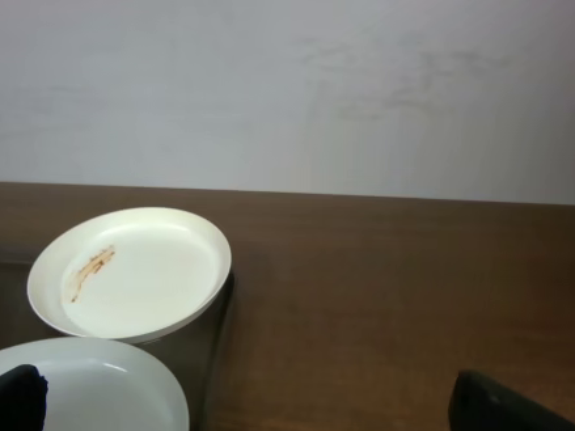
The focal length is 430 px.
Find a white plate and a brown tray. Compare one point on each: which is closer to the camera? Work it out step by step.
White plate: pixel (127, 275), depth ≈ 42.2 cm
Brown tray: pixel (5, 326), depth ≈ 37.3 cm
Compare the depths: 37.3 < 42.2
Closer: brown tray
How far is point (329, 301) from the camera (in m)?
0.402
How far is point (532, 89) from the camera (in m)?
0.528
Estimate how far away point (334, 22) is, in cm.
52.0
